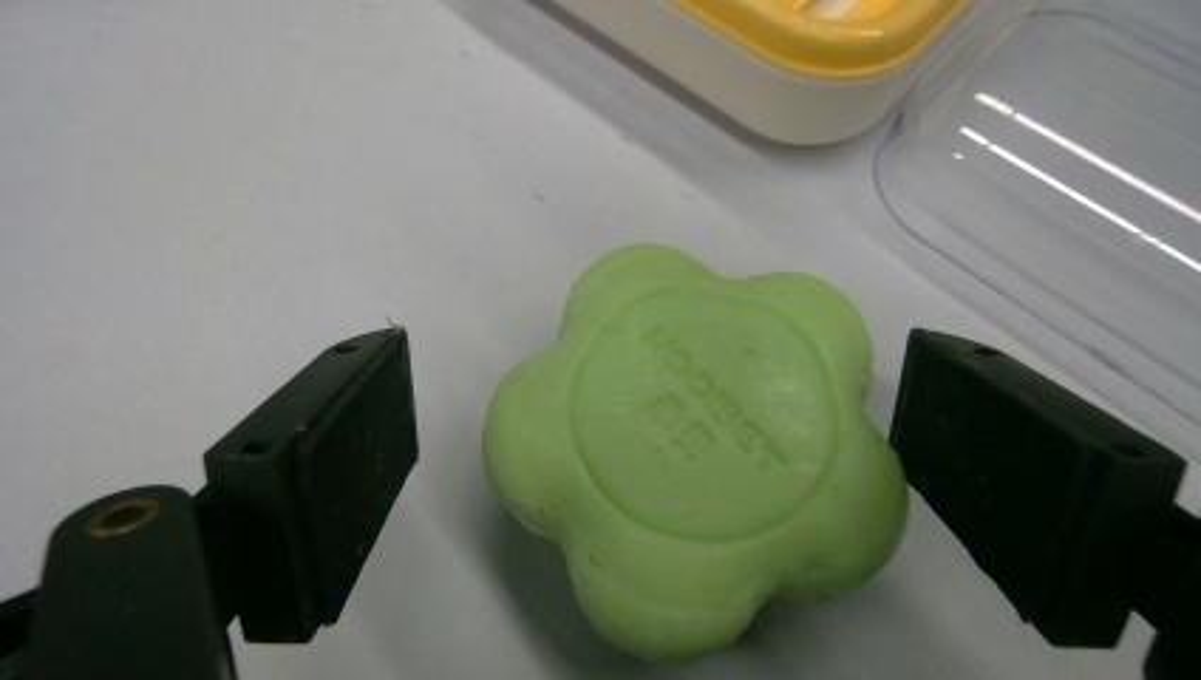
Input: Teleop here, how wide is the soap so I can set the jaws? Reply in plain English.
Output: I'd put it at 5.9 centimetres.
